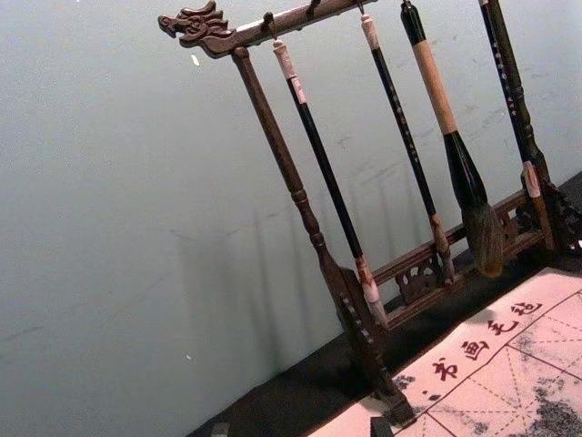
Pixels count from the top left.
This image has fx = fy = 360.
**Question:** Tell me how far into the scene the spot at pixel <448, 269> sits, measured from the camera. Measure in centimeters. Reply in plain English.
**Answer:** The spot at pixel <448, 269> sits 26.9 cm from the camera.

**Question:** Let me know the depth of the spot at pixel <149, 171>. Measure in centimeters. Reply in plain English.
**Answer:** Along the camera's viewing axis, the spot at pixel <149, 171> is 35.0 cm out.

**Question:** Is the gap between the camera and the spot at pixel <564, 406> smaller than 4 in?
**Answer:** No

